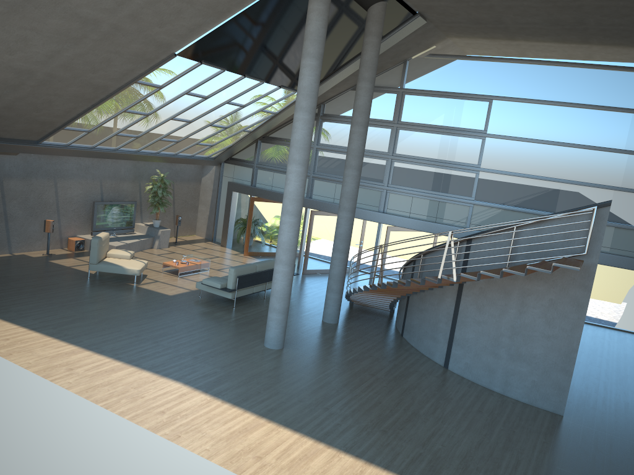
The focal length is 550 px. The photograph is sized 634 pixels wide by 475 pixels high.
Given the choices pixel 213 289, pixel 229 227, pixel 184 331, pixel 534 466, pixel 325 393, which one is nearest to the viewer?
pixel 534 466

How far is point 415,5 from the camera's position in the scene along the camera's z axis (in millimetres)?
11893

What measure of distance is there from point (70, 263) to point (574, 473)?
12225mm

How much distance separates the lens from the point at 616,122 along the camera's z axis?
13.2 meters

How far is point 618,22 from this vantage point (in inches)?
435

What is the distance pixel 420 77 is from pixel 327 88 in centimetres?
255

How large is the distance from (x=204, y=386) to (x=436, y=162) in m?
9.28

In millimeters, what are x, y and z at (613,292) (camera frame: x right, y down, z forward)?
(11326, 2114, 20946)

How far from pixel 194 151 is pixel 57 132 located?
5.01 meters

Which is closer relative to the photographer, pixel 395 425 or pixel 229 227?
pixel 395 425

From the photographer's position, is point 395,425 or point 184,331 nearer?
point 395,425

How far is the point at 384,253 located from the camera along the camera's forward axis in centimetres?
1530

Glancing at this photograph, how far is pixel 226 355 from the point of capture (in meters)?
9.66

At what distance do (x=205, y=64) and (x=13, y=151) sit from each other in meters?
5.22

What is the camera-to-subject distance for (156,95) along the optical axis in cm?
1248

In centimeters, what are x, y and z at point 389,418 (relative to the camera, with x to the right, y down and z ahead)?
(108, 270, 819)

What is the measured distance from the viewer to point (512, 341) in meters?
9.52

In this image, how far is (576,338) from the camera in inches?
352

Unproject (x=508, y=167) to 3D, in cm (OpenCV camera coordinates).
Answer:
(494, -182, 1420)

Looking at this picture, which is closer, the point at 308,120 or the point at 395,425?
the point at 395,425

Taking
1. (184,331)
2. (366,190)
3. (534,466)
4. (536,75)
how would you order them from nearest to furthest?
(534,466), (184,331), (536,75), (366,190)

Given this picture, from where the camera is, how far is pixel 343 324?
12.4 meters

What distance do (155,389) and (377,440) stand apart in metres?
3.28
